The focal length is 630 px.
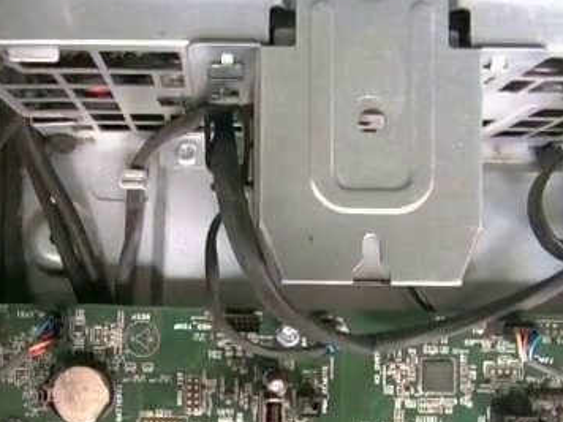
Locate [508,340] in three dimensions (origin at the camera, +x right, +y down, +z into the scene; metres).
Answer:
(0.077, 0.045, 0.225)

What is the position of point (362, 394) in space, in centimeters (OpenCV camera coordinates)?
(2.8, 6.3, 21.8)

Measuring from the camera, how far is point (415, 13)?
0.146 m

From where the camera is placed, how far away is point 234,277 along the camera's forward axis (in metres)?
0.230

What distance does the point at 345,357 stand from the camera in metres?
0.218

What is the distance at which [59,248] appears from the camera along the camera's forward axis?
8.68 inches

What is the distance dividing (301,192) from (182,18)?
47 mm

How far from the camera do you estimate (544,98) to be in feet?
0.627

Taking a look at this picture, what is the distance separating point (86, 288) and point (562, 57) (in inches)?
6.37

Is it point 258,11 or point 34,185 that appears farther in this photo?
point 34,185

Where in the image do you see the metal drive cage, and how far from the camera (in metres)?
(364, 111), 0.142 metres

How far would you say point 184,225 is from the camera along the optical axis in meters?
0.231

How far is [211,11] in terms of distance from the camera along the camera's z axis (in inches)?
5.63

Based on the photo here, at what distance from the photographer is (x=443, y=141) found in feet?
0.471

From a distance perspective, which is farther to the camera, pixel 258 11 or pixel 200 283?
pixel 200 283

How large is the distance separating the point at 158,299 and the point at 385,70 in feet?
0.405

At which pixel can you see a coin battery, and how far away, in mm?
[78, 391], 201 mm

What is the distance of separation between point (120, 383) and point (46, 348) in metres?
0.029
